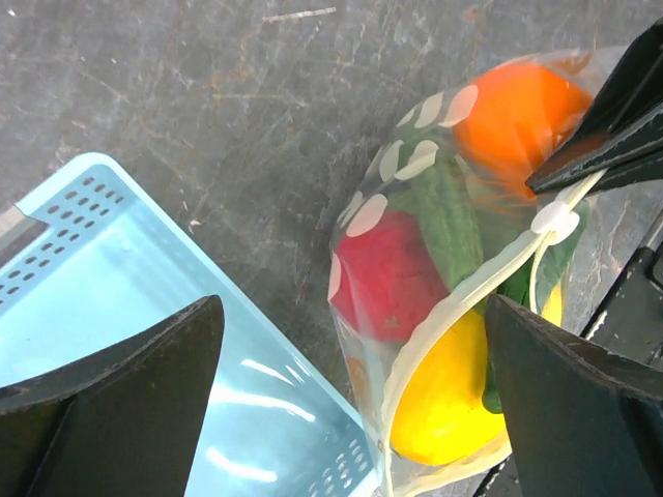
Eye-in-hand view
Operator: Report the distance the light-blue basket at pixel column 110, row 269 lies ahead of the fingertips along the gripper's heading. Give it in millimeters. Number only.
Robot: 142
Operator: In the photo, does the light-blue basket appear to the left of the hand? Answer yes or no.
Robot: Yes
